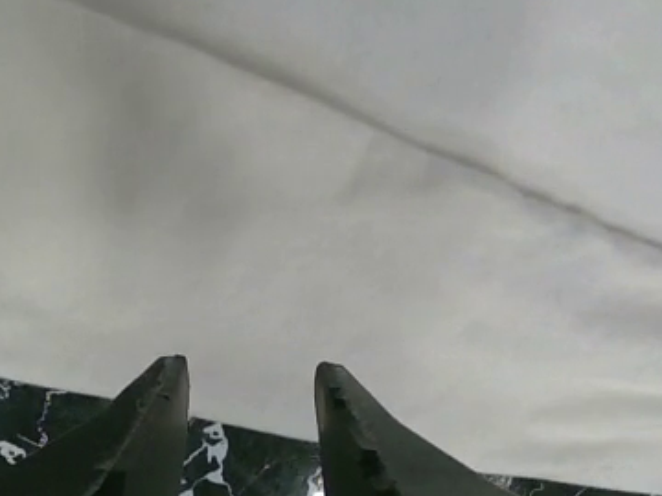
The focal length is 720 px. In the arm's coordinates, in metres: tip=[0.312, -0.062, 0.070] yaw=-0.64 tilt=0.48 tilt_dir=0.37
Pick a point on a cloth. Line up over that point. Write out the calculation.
Cloth: pixel (50, 195)
Going straight down, the gripper lands at: (200, 268)
Error right in the picture: about -0.037 m
Error up in the picture: about 0.024 m
Picture right, in the arm's axes = (cos(yaw), sin(yaw)) = (cos(-0.64), sin(-0.64)) = (0.802, -0.597)
Picture up, in the arm's axes = (-sin(yaw), cos(yaw)) = (0.597, 0.802)
Move = error right * picture right + error up * picture up = -0.037 * (0.802, -0.597) + 0.024 * (0.597, 0.802) = (-0.015, 0.041) m
New position = tip + move = (0.312, -0.062) + (-0.015, 0.041) = (0.297, -0.021) m
Distance to move = sqrt((-0.015)^2 + 0.041^2) = 0.044 m
Lined up before the move (within 0.02 m)? 0.044 >= 0.02, so no
